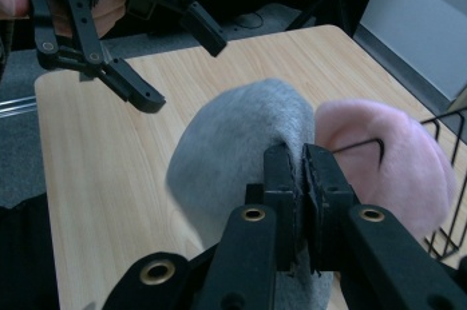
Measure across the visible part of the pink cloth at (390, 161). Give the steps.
Actual span ~ 12.7 cm
Opposite edges: (344, 101), (439, 224)
Span in pixels = sqrt((439 - 344)**2 + (224 - 101)**2) = 155 px
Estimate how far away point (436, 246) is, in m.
0.368
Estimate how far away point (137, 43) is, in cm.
141.4
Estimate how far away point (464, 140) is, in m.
1.349
